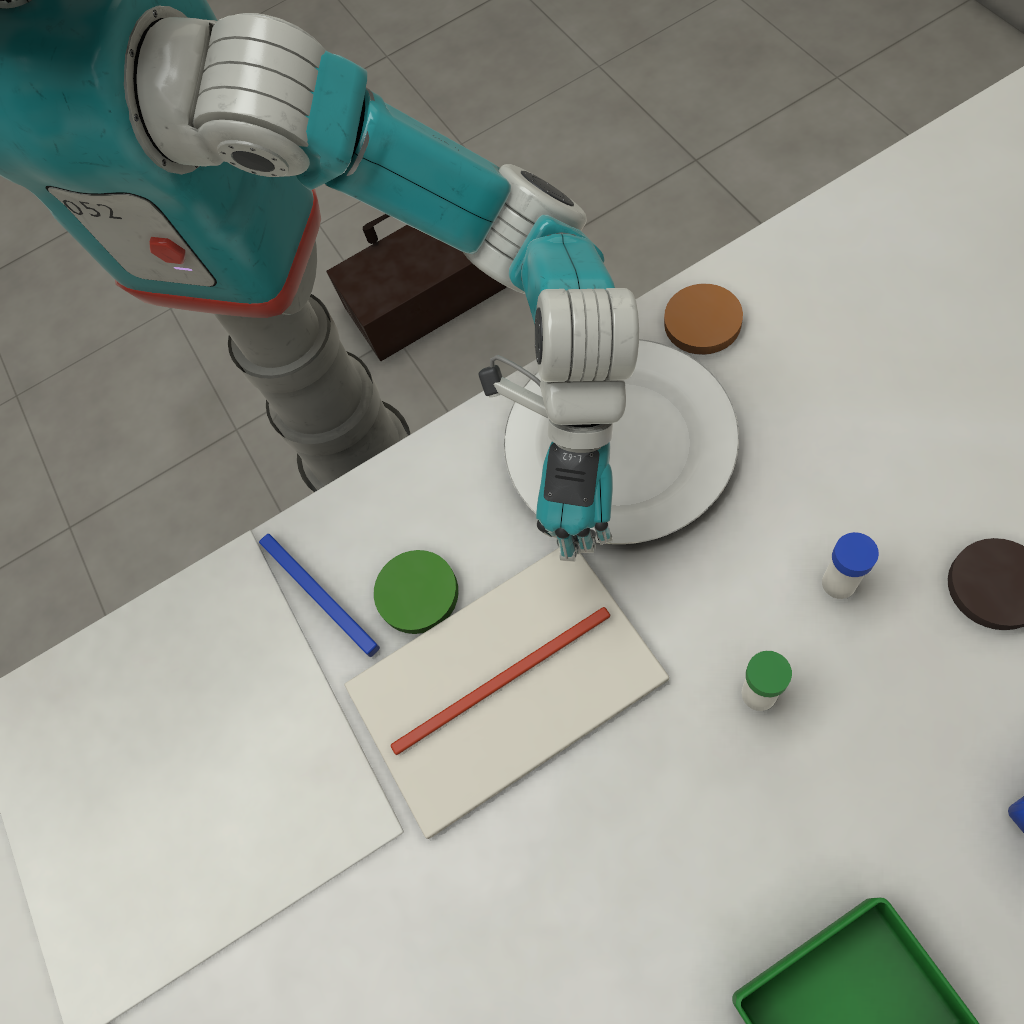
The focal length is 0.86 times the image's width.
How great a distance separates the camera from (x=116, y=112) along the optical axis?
58.5 centimetres

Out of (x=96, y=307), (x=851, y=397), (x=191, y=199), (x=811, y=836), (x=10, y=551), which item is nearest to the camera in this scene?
(x=811, y=836)

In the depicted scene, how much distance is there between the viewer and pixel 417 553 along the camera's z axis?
75.3 cm

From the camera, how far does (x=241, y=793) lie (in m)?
0.700

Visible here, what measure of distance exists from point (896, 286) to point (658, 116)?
1500mm

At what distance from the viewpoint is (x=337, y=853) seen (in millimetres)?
671

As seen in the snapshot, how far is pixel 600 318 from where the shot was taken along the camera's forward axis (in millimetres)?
542

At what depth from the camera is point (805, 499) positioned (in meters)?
0.736

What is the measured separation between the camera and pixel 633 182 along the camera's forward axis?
2043 millimetres

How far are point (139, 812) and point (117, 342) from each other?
162.6cm

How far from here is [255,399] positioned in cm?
194.6

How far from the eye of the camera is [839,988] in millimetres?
590

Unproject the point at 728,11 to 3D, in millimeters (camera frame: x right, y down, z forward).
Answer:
(540, -1248, 2225)

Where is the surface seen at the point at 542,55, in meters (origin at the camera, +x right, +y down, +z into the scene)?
(0.077, -1.155, 2.256)

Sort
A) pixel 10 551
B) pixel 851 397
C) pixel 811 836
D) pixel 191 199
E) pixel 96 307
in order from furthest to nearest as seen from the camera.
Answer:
pixel 96 307, pixel 10 551, pixel 851 397, pixel 191 199, pixel 811 836

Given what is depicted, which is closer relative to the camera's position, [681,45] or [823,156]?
[823,156]

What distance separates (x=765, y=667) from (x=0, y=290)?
7.307ft

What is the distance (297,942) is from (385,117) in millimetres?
597

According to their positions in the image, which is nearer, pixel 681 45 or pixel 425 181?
pixel 425 181

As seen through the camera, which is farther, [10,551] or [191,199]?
[10,551]

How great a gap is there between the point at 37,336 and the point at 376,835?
1.886m

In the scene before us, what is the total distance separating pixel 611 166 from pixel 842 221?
4.393 ft

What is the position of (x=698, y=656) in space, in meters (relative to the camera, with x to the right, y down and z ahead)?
(0.145, 0.113, 0.696)
